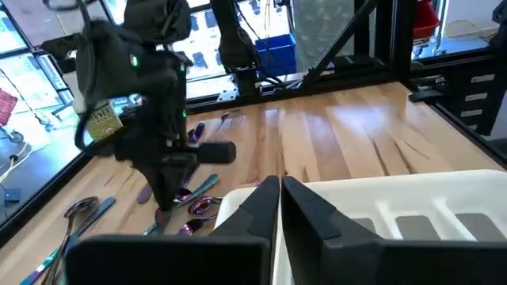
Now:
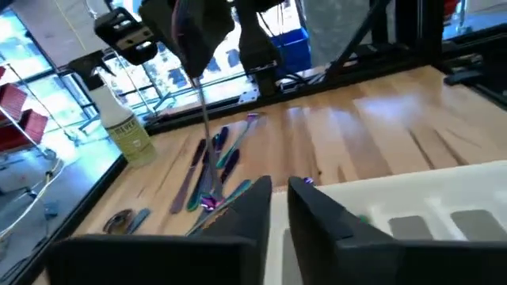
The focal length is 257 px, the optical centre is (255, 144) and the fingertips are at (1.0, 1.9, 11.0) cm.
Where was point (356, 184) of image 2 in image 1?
[318, 185]
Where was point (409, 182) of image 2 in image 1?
[365, 186]
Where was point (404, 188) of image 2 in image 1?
[358, 191]
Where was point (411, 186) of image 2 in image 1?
[365, 190]
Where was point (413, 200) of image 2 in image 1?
[364, 203]
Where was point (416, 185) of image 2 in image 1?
[370, 189]
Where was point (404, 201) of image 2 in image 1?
[357, 203]
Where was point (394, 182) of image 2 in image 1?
[352, 185]
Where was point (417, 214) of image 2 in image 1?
[368, 217]
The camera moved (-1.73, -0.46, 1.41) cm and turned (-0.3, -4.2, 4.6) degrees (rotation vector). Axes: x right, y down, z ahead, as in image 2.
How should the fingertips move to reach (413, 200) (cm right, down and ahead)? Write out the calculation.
Match in image 1: (364, 203)
Lens distortion: small
Corrected for the turn = (364, 203) rotated by (0.3, 4.2, -4.6) degrees = (391, 194)
Shift in x = 391 − 413 = -22 px
Pixels from centre = 391 − 255 = 136 px
Depth = (focal length × move right − pixels from centre × move ahead) / shift = (257 × (-1.73) − 136 × 1.41) / (-22) = (-444.61 − 191.76) / (-22) = -636.37 / (-22) = 28.9 cm
Right of the camera = (x − centre x) × depth / focal length = (413 − 255) × 28.9 / 257 = 17.8 cm
Down from the camera = (y − centre y) × depth / focal length = (200 − 144) × 28.9 / 257 = 6.3 cm
From the fingertips = (right, down, depth) − fingertips = (17.8, 6.3, 28.9) − (1.0, 1.9, 11.0) = (16.8, 4.4, 17.9) cm
Between the fingers? no
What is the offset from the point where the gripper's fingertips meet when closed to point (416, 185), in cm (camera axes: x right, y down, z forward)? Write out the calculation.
Match in image 1: (370, 189)
Lens distortion: small, but the point shifts too little to triangulate reliably
Depth ≈ 29.8 cm
Right of the camera = (x − centre x) × depth / focal length = (416 − 255) × 29.8 / 257 = 18.7 cm
Down from the camera = (y − centre y) × depth / focal length = (185 − 144) × 29.8 / 257 = 4.8 cm
From the fingertips = (right, down, depth) − fingertips = (18.7, 4.8, 29.8) − (1.0, 1.9, 11.0) = (17.7, 2.9, 18.8) cm
Between the fingers? no
